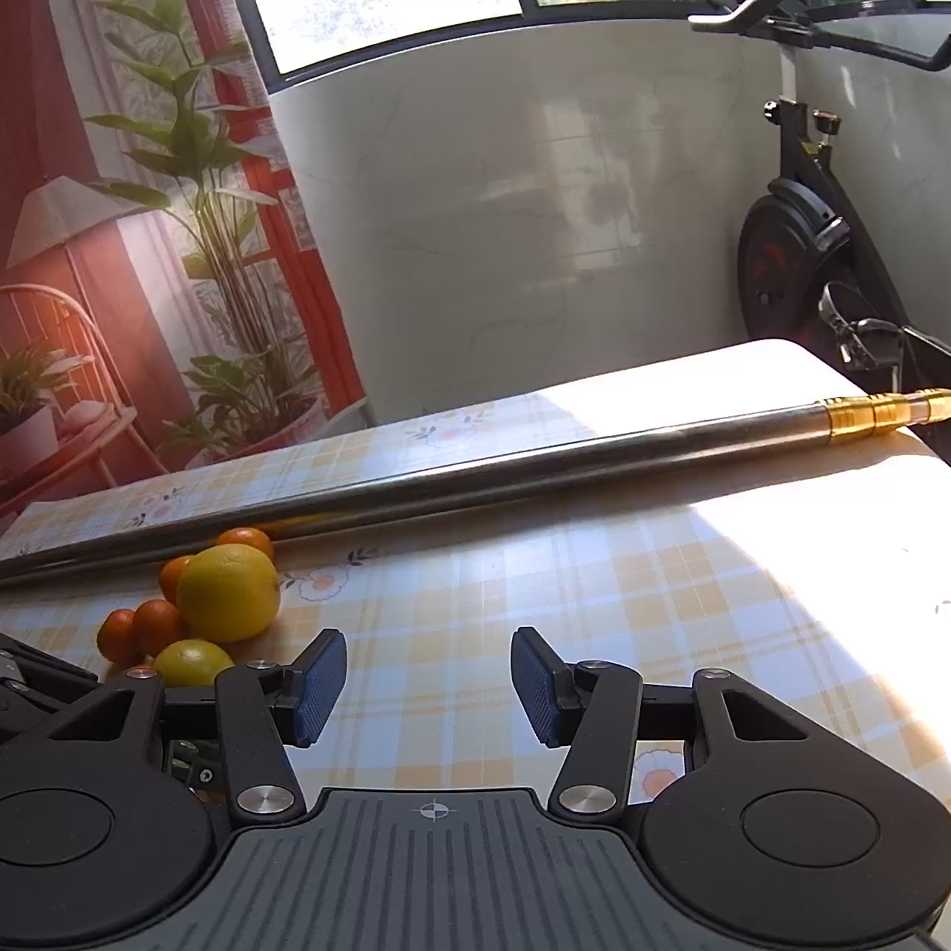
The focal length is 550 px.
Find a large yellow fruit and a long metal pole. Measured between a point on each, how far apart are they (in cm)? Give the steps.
Large yellow fruit: pixel (227, 592), depth ≈ 26.7 cm
Long metal pole: pixel (511, 477), depth ≈ 31.7 cm
Gap across the image ≈ 16.4 cm
Depth gap = 31.7 - 26.7 = 5.0 cm
Straight-line distance = sqrt(gap across the image^2 + depth gap^2) = sqrt(16.4^2 + 5.0^2) = 17.1 cm
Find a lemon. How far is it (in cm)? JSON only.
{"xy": [186, 662], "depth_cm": 23.1}
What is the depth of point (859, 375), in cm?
55.7
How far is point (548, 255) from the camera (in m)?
1.231
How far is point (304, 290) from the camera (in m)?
1.069
